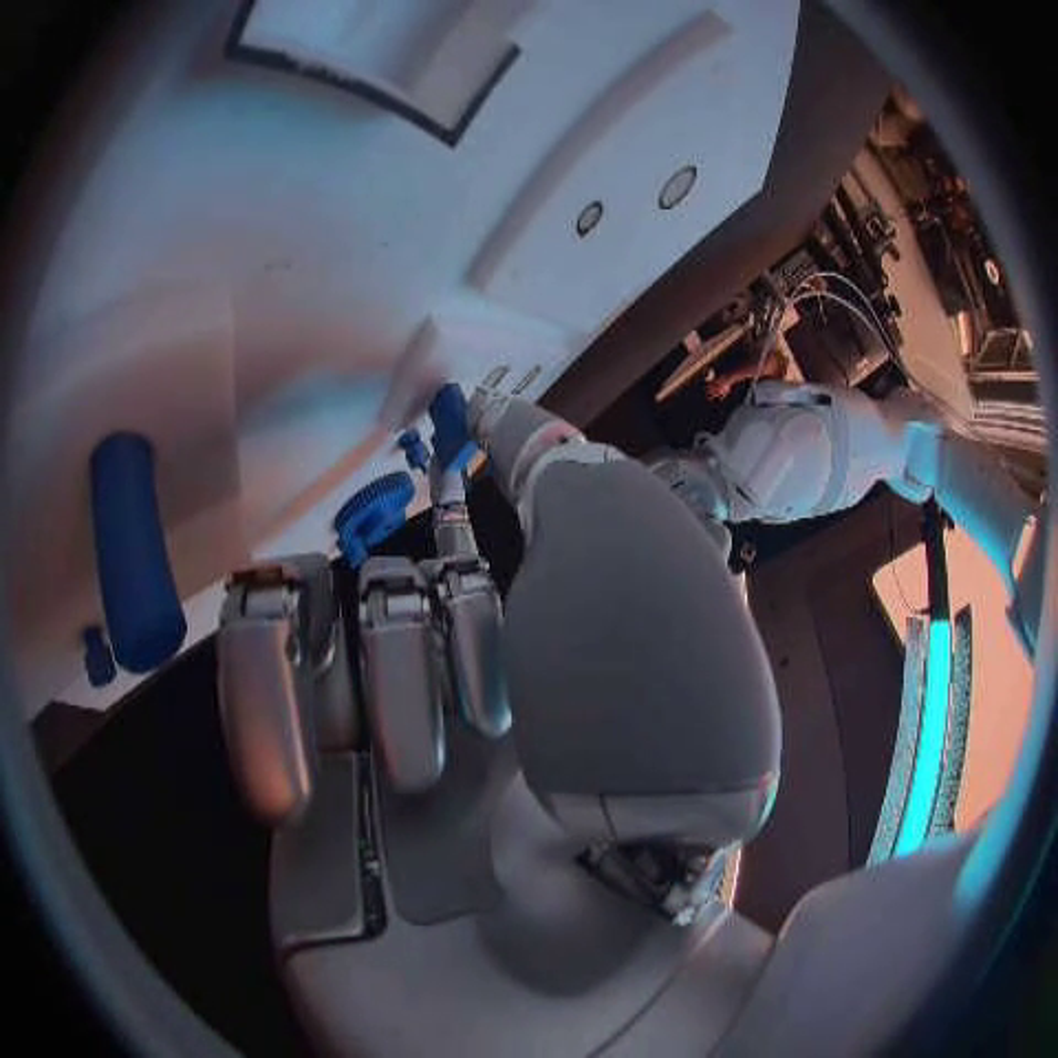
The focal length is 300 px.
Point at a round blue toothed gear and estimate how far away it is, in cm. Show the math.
Position in the image: (375, 512)
Edges: (340, 544), (409, 479)
Size in the image = √((409 − 340)² + (544 − 479)²) = 95 px
Actual size ≈ 6.3 cm
Distance = focal length × actual size ÷ size in the image = 300 × 6.3 ÷ 95 = 19.9 cm
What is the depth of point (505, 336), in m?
0.128
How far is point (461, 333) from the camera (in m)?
0.108
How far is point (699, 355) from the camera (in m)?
1.149
